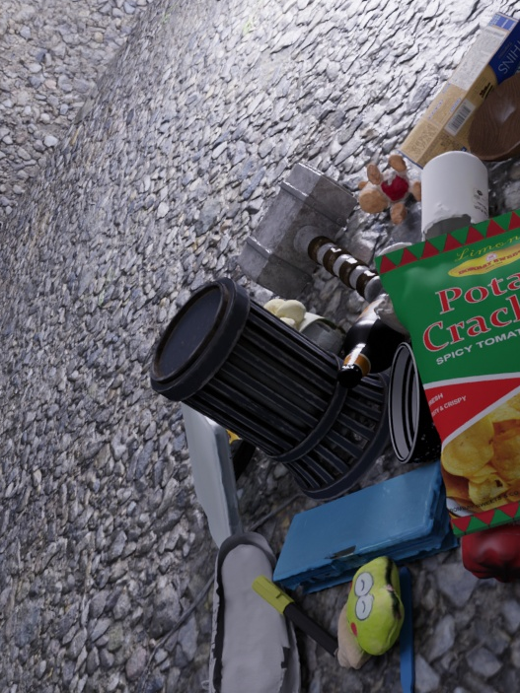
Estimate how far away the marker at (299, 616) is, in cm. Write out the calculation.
Edges: (254, 579), (336, 649)
Real span parallel to the image plane ≈ 11.2 cm
Apparent span = √((336 − 254)² + (649 − 579)²) = 108 px
Focal length ≈ 910 px
Distance = focal length × real span ÷ apparent span = 910 × 11.2 ÷ 108 = 94.4 cm
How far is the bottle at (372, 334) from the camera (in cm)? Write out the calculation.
Edges: (390, 298), (341, 383)
Real span parallel to the image plane ≈ 10.5 cm
Apparent span = √((390 − 341)² + (383 − 298)²) = 98 px
Distance = focal length × real span ÷ apparent span = 910 × 10.5 ÷ 98 = 97.5 cm
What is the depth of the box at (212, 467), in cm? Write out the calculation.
Edges: (194, 410), (217, 547)
Real span parallel to the image plane ≈ 17.2 cm
Apparent span = √((217 − 194)² + (547 − 410)²) = 139 px
Distance = focal length × real span ÷ apparent span = 910 × 17.2 ÷ 139 = 112.6 cm
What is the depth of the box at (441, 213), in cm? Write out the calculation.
Edges: (374, 259), (489, 200)
Real span parallel to the image plane ≈ 14.8 cm
Apparent span = √((489 − 374)² + (259 − 200)²) = 129 px
Distance = focal length × real span ÷ apparent span = 910 × 14.8 ÷ 129 = 104.4 cm
